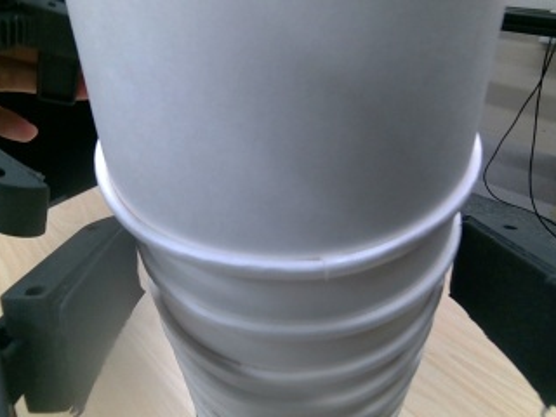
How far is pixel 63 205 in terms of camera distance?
550mm

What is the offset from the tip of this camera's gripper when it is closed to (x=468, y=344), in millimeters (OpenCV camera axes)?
(170, 118, 239)

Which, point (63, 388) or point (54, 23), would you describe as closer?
point (63, 388)

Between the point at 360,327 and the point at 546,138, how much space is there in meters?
1.522

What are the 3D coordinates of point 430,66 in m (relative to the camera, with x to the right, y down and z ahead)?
(0.018, -0.017, 0.046)

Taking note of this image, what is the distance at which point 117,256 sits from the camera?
77 millimetres

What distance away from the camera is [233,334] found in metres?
0.068

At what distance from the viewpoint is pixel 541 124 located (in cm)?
127.2

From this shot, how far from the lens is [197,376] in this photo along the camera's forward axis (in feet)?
0.280

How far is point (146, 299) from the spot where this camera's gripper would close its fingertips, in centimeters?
34.5

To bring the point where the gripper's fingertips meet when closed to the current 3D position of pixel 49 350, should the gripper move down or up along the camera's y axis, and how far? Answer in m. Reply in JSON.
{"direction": "down", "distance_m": 0.018}

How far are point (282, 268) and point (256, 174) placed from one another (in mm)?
16

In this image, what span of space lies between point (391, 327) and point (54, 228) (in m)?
0.553

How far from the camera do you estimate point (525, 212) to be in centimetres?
142.7

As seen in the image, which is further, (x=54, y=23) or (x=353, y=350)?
(x=54, y=23)

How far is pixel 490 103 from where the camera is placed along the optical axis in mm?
1332

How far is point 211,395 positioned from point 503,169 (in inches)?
63.94

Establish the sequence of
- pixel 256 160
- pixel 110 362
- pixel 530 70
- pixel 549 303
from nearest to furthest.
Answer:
pixel 256 160, pixel 549 303, pixel 110 362, pixel 530 70

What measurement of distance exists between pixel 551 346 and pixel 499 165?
159.4 cm

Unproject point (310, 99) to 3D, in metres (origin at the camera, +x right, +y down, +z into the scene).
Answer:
(0.004, -0.013, 0.044)

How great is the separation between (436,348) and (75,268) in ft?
1.169

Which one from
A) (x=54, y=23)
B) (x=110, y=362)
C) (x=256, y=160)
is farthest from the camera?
(x=110, y=362)

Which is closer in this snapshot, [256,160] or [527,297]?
[256,160]

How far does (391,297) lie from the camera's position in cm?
6.8

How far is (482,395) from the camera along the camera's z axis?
0.319 meters

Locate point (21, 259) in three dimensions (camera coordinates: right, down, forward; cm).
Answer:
(-33.1, 6.6, 47.0)

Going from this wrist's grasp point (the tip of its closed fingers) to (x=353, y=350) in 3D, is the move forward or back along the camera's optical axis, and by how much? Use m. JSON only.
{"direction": "back", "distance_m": 0.041}
